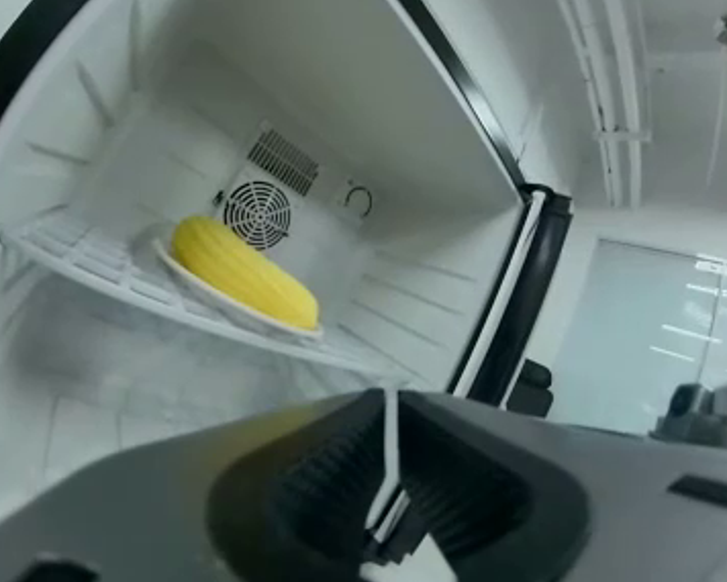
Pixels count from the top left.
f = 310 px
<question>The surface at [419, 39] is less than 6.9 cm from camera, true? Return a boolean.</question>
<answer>false</answer>
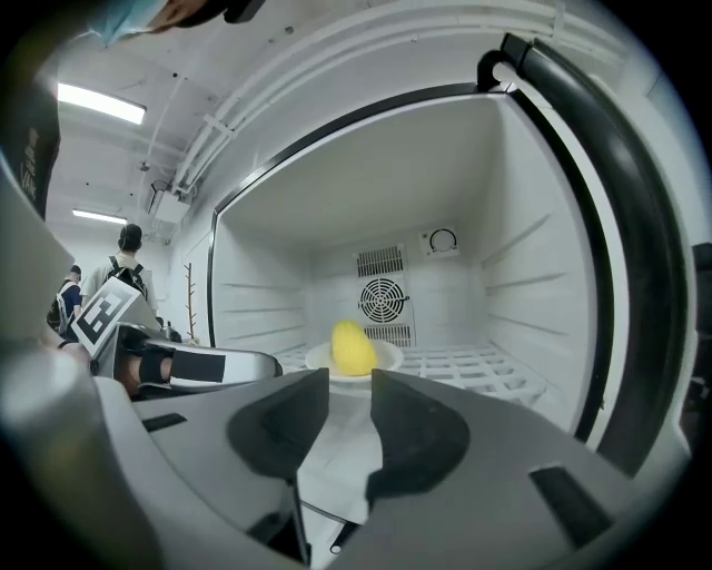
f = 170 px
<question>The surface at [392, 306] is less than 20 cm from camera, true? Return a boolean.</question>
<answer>false</answer>
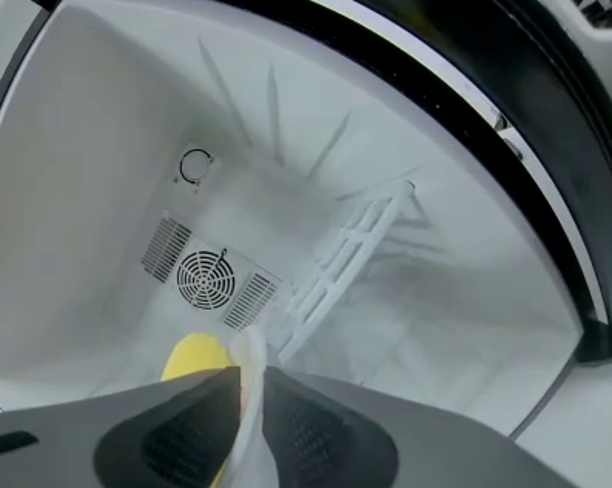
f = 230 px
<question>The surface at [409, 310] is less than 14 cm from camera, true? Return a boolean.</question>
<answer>false</answer>
